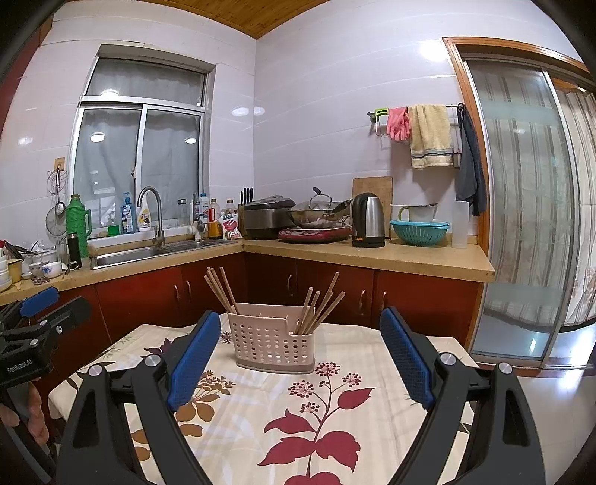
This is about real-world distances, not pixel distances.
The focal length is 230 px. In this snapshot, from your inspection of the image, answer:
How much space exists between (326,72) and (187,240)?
157.6 centimetres

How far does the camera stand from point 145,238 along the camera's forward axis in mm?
1238

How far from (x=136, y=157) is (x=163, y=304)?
1.083 metres

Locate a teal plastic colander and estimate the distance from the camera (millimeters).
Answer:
(419, 230), 885 millimeters

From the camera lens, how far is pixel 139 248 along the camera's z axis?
1194 mm

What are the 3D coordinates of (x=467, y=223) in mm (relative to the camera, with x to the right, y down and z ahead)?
(728, -122, 795)

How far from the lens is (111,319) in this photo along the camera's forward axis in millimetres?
659

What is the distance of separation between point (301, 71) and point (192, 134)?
1.037 metres

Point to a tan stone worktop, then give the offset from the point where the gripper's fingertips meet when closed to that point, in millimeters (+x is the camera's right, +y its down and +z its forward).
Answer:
[373, 257], offset (251, -18, 631)

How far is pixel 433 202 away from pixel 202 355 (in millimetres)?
1274

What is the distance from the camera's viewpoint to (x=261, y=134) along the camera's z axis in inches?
70.30

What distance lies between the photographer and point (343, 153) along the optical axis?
1.355 m

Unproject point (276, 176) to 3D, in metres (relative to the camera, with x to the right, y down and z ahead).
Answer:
(-0.185, -0.597, 1.742)

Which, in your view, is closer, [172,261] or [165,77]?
[172,261]

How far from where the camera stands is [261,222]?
127.7 cm

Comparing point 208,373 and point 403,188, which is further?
point 403,188

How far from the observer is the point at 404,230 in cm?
94.2

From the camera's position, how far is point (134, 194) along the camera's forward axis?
1.242 meters
